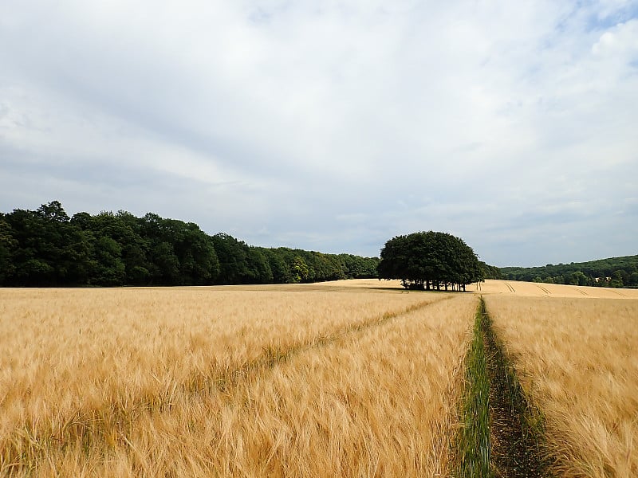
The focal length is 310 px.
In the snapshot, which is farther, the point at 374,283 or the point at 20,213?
the point at 374,283

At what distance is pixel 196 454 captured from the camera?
1419 mm

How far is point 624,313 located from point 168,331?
15835 millimetres

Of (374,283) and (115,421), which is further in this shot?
(374,283)

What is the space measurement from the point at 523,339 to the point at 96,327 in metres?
8.04

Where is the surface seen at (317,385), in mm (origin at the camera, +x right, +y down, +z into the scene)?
(-10, 1187, 2516)

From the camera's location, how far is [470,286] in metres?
76.2

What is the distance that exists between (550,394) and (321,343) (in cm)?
342

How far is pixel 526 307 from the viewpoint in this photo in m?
14.7

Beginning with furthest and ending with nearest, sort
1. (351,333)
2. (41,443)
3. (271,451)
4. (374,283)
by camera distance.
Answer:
(374,283)
(351,333)
(41,443)
(271,451)

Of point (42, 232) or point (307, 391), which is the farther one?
point (42, 232)

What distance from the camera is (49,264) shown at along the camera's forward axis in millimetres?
44469

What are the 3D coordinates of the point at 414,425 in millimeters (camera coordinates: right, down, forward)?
(522, 1024, 1707)

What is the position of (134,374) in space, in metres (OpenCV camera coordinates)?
(-1.66, 1.22, 2.80)

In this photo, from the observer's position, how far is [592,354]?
405cm

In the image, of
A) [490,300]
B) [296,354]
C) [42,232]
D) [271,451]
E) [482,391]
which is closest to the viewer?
[271,451]

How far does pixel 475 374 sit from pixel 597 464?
87.8 inches

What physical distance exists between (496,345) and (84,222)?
224ft

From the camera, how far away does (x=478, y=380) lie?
3344 millimetres

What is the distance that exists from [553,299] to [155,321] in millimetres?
31556

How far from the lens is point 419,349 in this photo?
408cm

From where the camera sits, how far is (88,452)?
5.78ft

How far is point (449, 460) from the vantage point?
156 centimetres
